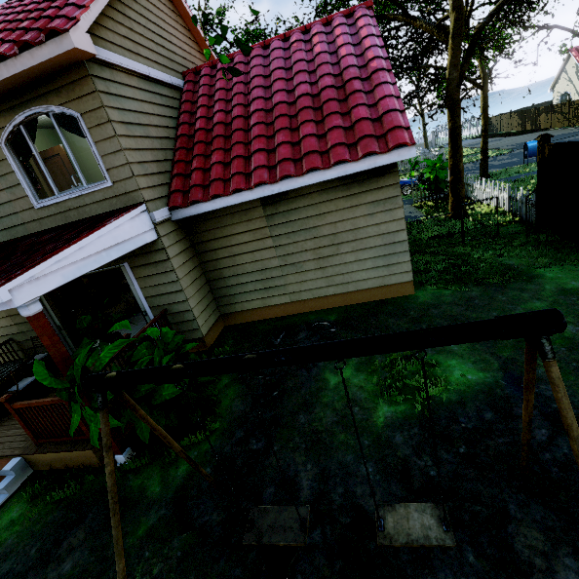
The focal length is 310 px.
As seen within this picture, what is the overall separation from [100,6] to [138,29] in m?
1.69

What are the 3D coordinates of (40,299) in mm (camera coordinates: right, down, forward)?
(-6189, 247, 7941)

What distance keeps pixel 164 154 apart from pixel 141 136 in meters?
0.70

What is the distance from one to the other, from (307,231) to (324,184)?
3.59 ft

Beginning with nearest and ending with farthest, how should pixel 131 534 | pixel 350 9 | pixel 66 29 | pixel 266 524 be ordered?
1. pixel 266 524
2. pixel 131 534
3. pixel 66 29
4. pixel 350 9

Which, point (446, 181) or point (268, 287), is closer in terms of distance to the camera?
point (268, 287)

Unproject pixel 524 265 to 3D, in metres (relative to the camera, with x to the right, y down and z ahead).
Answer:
(5.43, -0.55, 7.04)

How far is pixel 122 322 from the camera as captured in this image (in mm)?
4858

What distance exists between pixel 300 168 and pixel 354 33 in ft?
13.2

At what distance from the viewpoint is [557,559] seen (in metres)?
2.61

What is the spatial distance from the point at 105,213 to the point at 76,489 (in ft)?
16.0

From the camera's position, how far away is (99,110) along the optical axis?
18.7 ft

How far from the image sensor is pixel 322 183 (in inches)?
261

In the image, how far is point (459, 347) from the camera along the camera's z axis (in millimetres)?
5257

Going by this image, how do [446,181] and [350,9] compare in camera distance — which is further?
[446,181]

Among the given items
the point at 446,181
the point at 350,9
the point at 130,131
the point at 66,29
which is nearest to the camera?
the point at 66,29

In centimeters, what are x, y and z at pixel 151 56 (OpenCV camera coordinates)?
(-329, -559, 739)

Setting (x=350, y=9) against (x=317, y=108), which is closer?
(x=317, y=108)

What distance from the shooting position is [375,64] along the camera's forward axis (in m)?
6.47

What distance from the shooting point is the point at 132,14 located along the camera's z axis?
6931mm

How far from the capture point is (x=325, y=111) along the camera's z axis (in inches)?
254

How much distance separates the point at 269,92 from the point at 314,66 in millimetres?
1195

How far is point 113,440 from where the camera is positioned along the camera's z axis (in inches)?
191
